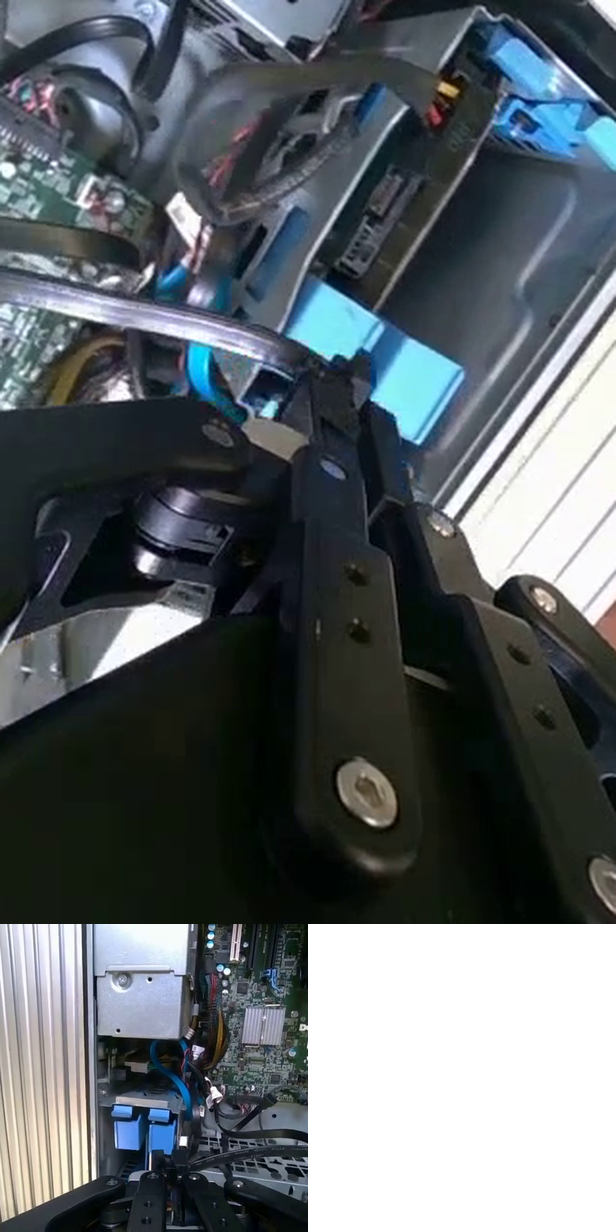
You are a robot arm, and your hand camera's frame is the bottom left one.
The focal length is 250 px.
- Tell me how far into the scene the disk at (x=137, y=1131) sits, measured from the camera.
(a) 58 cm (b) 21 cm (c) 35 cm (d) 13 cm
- (b) 21 cm
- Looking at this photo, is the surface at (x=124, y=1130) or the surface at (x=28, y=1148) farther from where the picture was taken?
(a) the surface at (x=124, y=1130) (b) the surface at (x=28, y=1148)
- (b) the surface at (x=28, y=1148)
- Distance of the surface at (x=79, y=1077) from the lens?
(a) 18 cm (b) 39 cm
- (b) 39 cm
